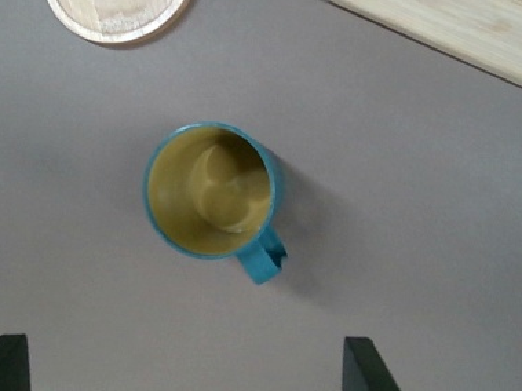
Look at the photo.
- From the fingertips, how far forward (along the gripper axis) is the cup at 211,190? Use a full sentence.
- Moving straight along its axis, the tool tip reaches the level of the cup at 211,190 after 26 cm.
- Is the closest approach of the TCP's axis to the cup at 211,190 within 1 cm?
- Nope
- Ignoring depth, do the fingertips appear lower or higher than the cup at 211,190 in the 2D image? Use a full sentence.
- The fingertips are lower in the 2D image.
